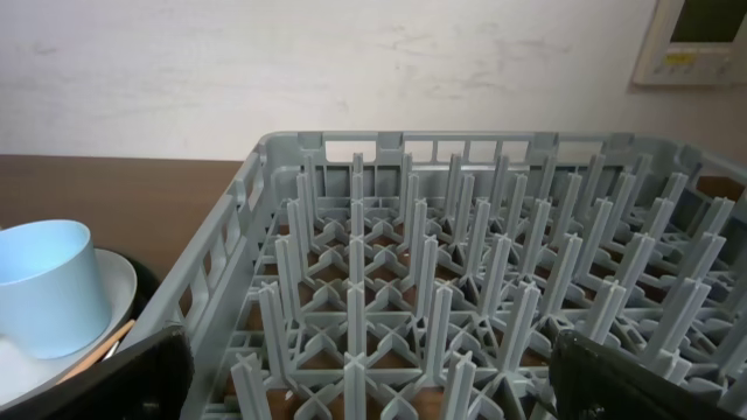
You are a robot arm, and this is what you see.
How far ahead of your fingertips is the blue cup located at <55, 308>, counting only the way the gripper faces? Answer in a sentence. Moving straight along its axis, the tool tip reaches the level of the blue cup located at <55, 308> after 13 cm.
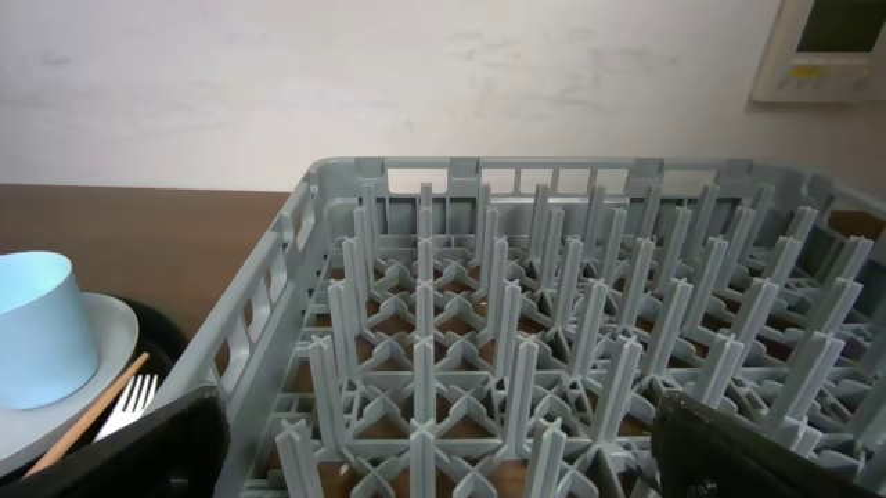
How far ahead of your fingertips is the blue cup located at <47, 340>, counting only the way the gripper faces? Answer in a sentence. Moving straight along its axis, the tool tip reaches the level of the blue cup located at <47, 340> after 13 cm.
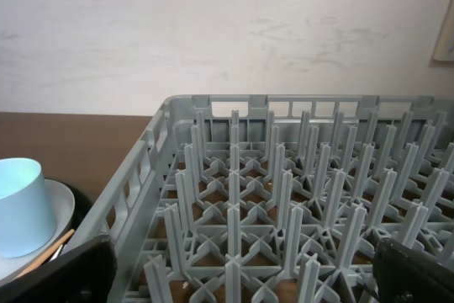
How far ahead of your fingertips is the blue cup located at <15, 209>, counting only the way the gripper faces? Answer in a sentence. Moving straight along its axis, the tool tip reaches the level of the blue cup located at <15, 209> after 13 cm.
